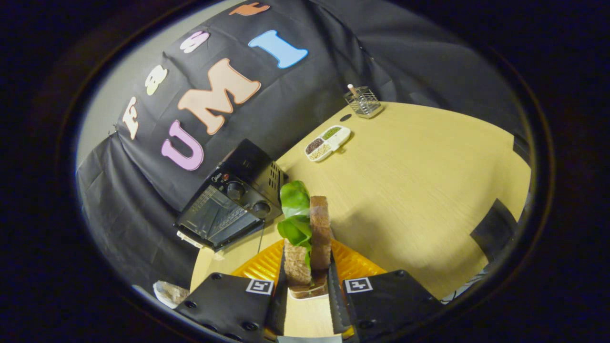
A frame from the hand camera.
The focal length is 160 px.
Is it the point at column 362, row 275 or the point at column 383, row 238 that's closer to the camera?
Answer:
the point at column 362, row 275
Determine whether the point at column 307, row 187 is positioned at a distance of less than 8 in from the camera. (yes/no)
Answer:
no
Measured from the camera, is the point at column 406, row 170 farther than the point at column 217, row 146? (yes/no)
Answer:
no
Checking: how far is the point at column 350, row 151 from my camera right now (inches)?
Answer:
roughly 14.8 in
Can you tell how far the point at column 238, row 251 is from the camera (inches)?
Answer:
roughly 14.2 in
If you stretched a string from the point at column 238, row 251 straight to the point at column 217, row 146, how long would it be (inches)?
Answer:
roughly 23.3 in
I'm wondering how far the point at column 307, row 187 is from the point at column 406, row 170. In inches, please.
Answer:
roughly 9.2 in
